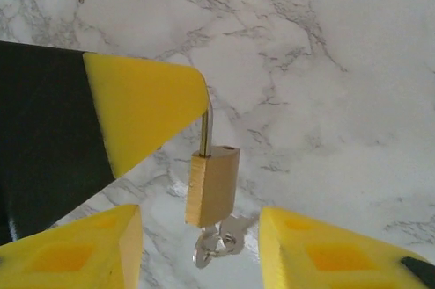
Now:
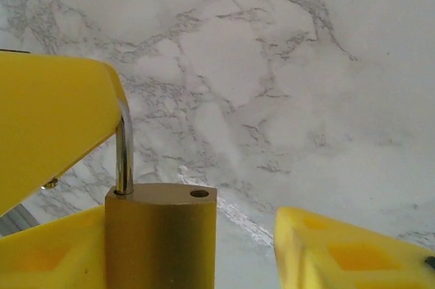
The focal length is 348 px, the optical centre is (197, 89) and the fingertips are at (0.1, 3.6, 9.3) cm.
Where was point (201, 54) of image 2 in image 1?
[209, 67]
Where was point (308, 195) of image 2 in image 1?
[306, 191]
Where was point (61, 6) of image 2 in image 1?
[82, 24]
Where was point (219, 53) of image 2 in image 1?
[226, 65]
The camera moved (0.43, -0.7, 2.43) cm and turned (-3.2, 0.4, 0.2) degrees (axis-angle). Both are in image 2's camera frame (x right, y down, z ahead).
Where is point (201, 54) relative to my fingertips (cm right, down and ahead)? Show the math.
Same point in image 1: (209, 67)
Lens distortion: small
Corrected for the turn = (209, 67) rotated by (3.2, -0.4, -0.2) degrees = (207, 47)
Shift in y = 47 - 54 = -7 px, too small to triangulate
Depth ~ 20.8 cm
Right of the camera = (x - centre x) * depth / focal length = (201 - 197) * 20.8 / 348 = 0.2 cm
Down from the camera = (y - centre y) * depth / focal length = (54 - 89) * 20.8 / 348 = -2.1 cm
Offset = (right, down, depth) - fingertips = (0.2, -2.1, 20.8) - (0.1, 3.6, 9.3) = (0.1, -5.7, 11.5) cm
Between the fingers? no
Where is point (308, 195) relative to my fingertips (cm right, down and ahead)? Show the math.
Same point in image 1: (306, 191)
Lens distortion: small
Corrected for the turn = (306, 191) rotated by (3.2, -0.4, -0.2) degrees = (302, 170)
Shift in y = 170 - 195 = -25 px
Pixels from centre = 170 - 89 = 81 px
Depth = (focal length * move down - pixels from centre * move ahead) / shift = (348 * (-0.7) - 81 * 2.43) / (-25) = (-243.6 - 196.83) / (-25) = -440.43 / (-25) = 17.6 cm
Right of the camera = (x - centre x) * depth / focal length = (308 - 197) * 17.6 / 348 = 5.6 cm
Down from the camera = (y - centre y) * depth / focal length = (195 - 89) * 17.6 / 348 = 5.4 cm
Offset = (right, down, depth) - fingertips = (5.6, 5.4, 17.6) - (0.1, 3.6, 9.3) = (5.5, 1.8, 8.3) cm
Between the fingers? no
